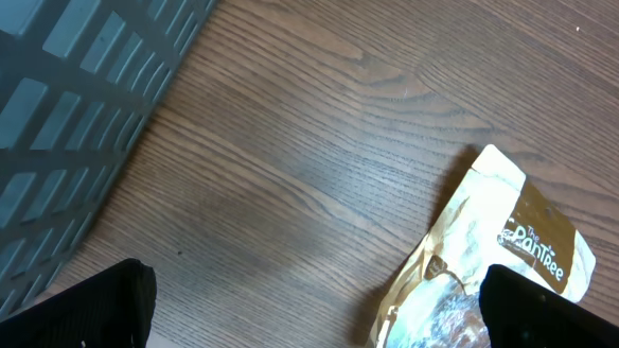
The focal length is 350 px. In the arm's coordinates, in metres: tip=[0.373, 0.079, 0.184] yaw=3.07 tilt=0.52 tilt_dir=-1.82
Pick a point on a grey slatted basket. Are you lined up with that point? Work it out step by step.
Grey slatted basket: at (100, 77)
Spot straight below the gripper: (290, 210)
Error right in the image ≈ -0.094 m
Error up in the image ≈ 0.073 m
Image right, in the arm's axes = (cos(yaw), sin(yaw)) = (cos(3.07), sin(3.07)) = (-0.997, 0.072)
Image up, in the arm's axes = (-sin(yaw), cos(yaw)) = (-0.072, -0.997)
Move = error right × image right + error up × image up = -0.094 × (-0.997, 0.072) + 0.073 × (-0.072, -0.997) = (0.088, -0.080) m
Target = tip + move = (0.373, 0.079) + (0.088, -0.080) = (0.461, -0.001) m
Length of the move = √(0.088² + (-0.080)²) = 0.119 m
Lined up (within 0.02 m)? 0.119 ≥ 0.02, so no
